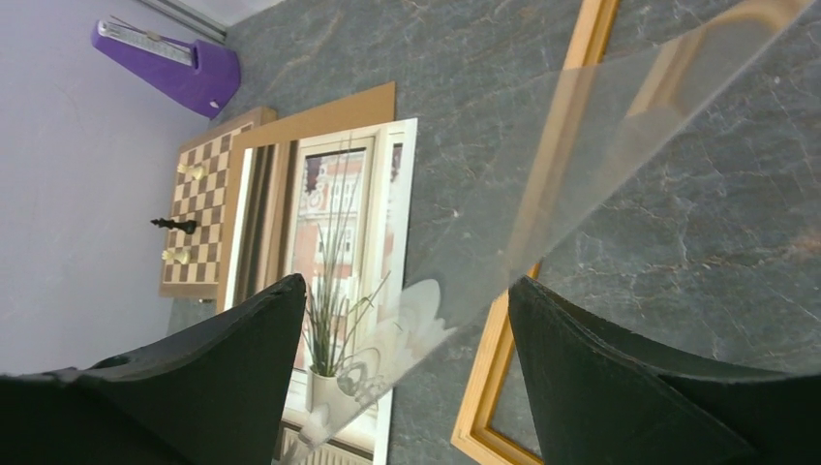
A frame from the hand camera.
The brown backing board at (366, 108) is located 387 millimetres from the end effector's fingertips.
